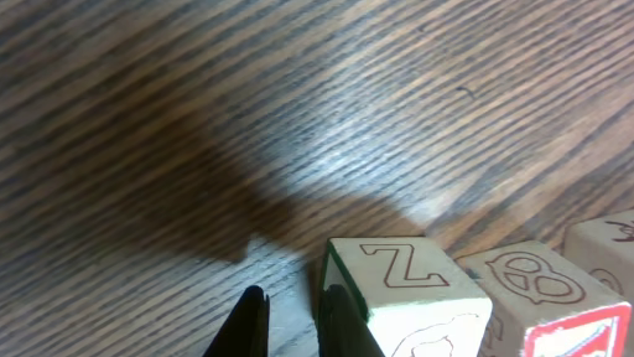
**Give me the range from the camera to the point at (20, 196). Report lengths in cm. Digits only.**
8.7

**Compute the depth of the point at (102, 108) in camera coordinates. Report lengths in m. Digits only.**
0.085

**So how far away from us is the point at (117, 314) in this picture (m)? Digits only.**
0.104

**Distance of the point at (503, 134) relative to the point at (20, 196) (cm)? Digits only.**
12.3

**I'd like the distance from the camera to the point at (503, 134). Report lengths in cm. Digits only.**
11.4

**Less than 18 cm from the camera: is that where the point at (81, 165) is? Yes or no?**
Yes

